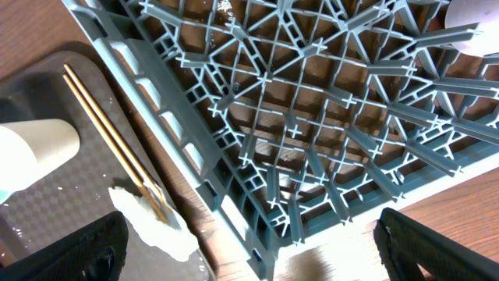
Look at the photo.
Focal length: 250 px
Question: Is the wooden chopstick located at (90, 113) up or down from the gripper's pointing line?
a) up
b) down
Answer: b

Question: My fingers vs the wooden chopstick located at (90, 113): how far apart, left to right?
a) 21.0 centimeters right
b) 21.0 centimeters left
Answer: b

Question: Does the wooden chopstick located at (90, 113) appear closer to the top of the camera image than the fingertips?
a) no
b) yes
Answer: b

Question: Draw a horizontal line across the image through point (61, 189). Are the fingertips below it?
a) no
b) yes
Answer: b

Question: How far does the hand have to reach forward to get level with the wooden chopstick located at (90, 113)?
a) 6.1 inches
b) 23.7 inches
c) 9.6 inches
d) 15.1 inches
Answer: c

